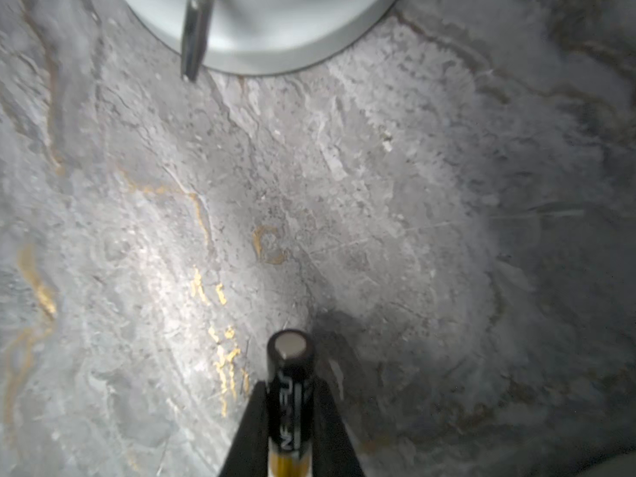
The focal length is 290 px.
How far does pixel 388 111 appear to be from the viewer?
0.10m

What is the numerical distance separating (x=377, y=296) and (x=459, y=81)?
75 mm

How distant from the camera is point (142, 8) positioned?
9.1 centimetres

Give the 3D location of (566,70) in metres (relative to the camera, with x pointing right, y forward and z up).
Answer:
(0.083, 0.104, 0.052)

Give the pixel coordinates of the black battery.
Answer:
(289, 362)

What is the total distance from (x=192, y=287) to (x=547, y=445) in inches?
5.30

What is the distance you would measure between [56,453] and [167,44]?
5.85 inches

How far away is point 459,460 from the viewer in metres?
0.11

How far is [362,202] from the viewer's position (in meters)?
0.10

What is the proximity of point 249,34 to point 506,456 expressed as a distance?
15.9 centimetres

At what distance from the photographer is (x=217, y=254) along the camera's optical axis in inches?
4.04

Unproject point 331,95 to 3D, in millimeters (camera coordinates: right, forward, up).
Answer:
(4, 102, 47)

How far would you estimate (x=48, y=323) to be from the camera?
102 mm

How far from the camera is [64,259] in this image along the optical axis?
101 mm

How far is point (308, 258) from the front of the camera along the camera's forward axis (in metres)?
0.10
